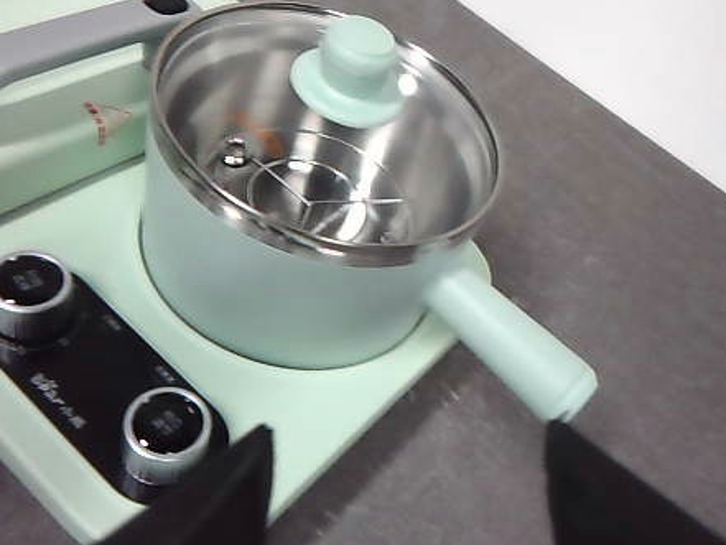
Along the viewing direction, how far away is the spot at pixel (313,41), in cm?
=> 37.0
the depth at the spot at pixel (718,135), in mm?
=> 642
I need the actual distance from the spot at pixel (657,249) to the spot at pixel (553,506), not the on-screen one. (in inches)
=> 20.1
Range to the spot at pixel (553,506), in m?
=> 0.112
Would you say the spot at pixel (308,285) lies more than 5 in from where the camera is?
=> yes
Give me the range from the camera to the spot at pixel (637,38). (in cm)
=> 64.9
